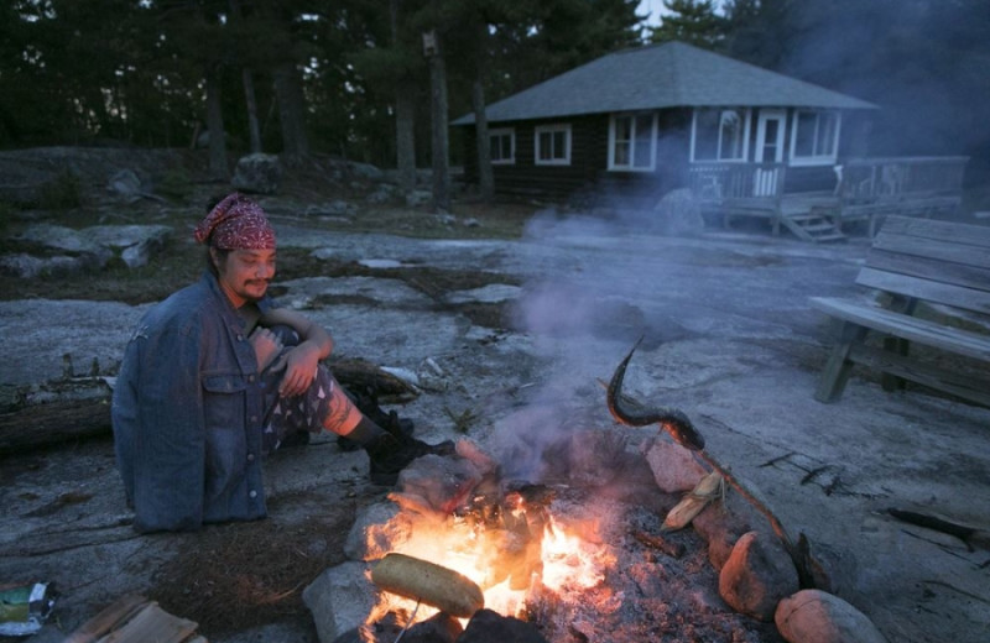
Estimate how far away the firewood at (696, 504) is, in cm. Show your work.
Edge pixels: (665, 531), (722, 475)
Real span ≈ 30.4 cm
Apparent span = √((722 - 665)² + (531 - 475)²) = 80 px
Focal length ≈ 620 px
Depth = focal length × real span / apparent span = 620 × 30.4 / 80 = 235.6 cm
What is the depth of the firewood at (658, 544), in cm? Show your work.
Edge pixels: (633, 533), (682, 553)
Real span ≈ 19.7 cm
Apparent span = √((682 - 633)² + (553 - 533)²) = 53 px
Depth = focal length × real span / apparent span = 620 × 19.7 / 53 = 230.5 cm
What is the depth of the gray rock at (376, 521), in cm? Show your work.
Edge pixels: (382, 501), (358, 560)
Real span ≈ 23.3 cm
Apparent span = √((382 - 358)² + (560 - 501)²) = 64 px
Depth = focal length × real span / apparent span = 620 × 23.3 / 64 = 225.7 cm
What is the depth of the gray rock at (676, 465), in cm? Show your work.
Edge pixels: (652, 444), (692, 488)
Real span ≈ 24.6 cm
Apparent span = √((692 - 652)² + (488 - 444)²) = 59 px
Depth = focal length × real span / apparent span = 620 × 24.6 / 59 = 258.5 cm
